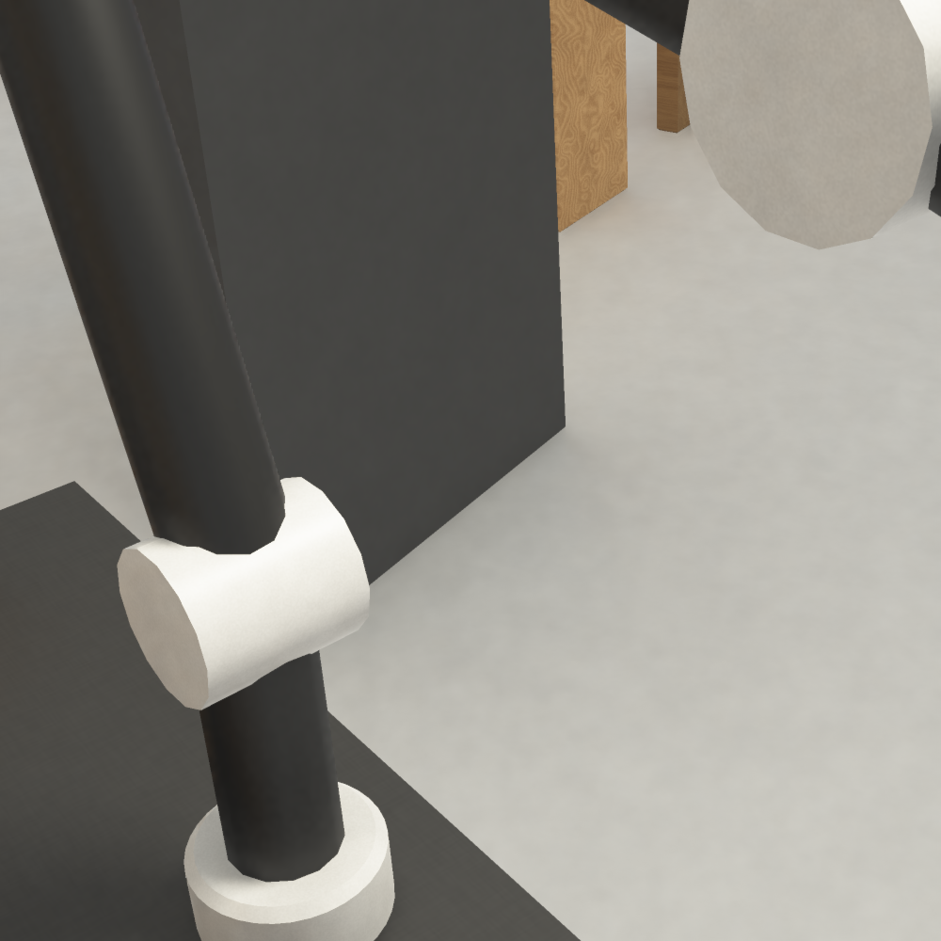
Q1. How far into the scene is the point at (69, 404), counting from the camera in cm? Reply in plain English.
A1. The point at (69, 404) sits 230.5 cm from the camera.

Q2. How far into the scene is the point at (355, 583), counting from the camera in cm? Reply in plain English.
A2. The point at (355, 583) sits 51.9 cm from the camera.

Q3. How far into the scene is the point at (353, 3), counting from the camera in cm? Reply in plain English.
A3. The point at (353, 3) sits 158.9 cm from the camera.

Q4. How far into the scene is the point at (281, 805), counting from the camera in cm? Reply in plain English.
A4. The point at (281, 805) sits 54.7 cm from the camera.

